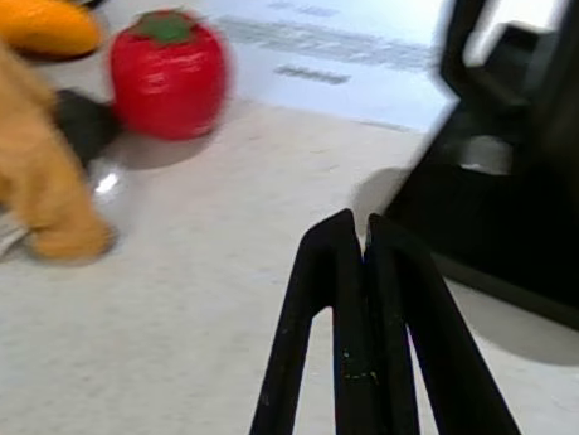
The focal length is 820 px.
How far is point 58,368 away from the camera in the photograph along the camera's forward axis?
39.1 cm

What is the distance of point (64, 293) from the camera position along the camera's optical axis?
0.423 m

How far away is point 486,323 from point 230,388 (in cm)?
13.6

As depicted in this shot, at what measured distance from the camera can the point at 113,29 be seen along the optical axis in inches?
23.65

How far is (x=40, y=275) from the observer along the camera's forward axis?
432 mm

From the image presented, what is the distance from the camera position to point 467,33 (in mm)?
412

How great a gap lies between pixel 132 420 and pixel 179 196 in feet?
0.483

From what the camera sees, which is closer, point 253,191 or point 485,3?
point 485,3

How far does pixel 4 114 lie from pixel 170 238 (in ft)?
0.357

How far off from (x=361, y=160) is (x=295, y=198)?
0.053 metres

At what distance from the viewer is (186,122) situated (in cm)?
49.1

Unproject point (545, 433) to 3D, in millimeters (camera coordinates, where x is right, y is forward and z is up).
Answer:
(120, 375, -101)

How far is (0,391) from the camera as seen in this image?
38.1 centimetres

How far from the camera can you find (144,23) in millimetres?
488

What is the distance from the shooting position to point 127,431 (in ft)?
1.207

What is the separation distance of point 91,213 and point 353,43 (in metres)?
0.251

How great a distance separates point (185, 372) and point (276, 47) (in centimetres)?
27.6

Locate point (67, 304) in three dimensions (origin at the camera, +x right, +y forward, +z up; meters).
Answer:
(-0.113, 0.418, -0.045)

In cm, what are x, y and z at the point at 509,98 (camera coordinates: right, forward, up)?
(11.9, 45.0, 6.3)
